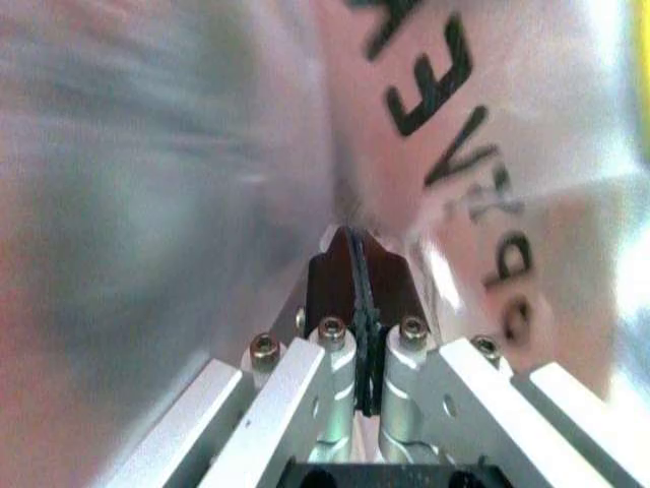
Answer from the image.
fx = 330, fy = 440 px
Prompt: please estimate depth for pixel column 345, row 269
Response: Close to 11.7 centimetres.

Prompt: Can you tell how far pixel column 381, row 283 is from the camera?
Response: Roughly 11.2 centimetres.

